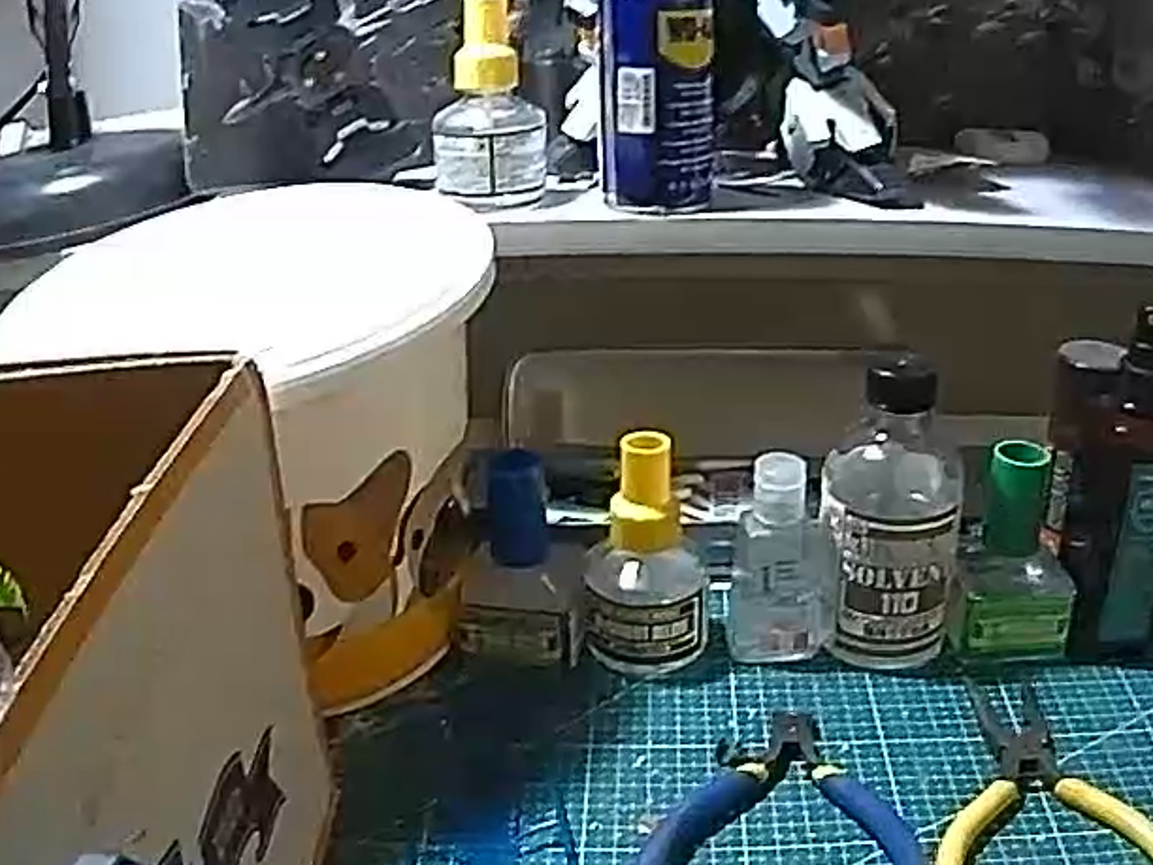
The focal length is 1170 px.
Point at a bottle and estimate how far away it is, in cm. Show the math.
Position in the image: (897, 490)
Edge pixels: (824, 512), (959, 512)
Size in the image = 959 - 824 = 135 px
Actual size ~ 4.7 cm
Depth = focal length * actual size / size in the image = 1170 * 4.7 / 135 = 40.7 cm
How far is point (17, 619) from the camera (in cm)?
31.7
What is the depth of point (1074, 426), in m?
0.410
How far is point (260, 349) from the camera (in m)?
0.312
